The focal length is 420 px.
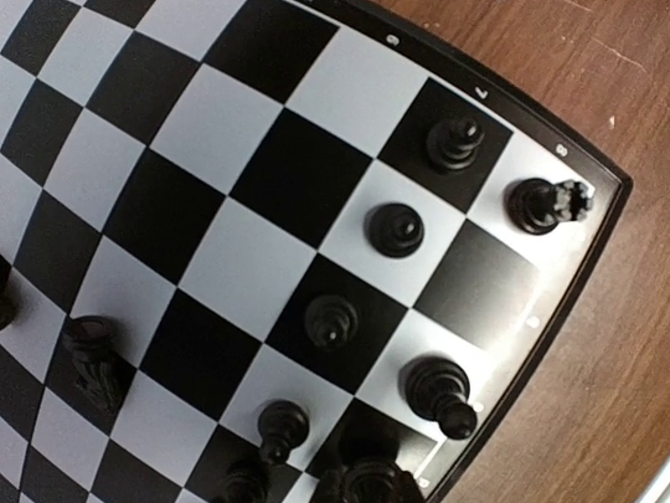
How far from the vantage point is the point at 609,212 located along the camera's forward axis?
0.378 ft

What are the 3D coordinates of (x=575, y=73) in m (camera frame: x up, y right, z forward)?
(0.069, 0.089, 0.131)

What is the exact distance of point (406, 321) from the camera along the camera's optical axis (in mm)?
119

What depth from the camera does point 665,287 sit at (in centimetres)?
13.0

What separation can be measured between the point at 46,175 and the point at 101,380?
2.88 inches

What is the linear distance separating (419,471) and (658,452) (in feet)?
0.39

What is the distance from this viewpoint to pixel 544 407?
133mm

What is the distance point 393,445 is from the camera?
0.12 meters

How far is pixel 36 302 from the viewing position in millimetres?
124

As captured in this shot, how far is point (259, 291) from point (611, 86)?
15.0 cm

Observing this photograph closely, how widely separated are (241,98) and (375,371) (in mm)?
91

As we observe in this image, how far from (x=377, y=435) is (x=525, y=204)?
82 mm

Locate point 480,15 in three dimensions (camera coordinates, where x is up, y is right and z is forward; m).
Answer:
(0.088, 0.052, 0.132)

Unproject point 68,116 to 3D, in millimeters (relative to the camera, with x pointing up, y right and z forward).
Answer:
(48, -94, 122)

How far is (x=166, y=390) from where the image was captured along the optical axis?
12.2 cm

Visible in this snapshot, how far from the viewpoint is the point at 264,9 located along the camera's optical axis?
4.70 inches

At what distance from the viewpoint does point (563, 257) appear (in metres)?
0.12
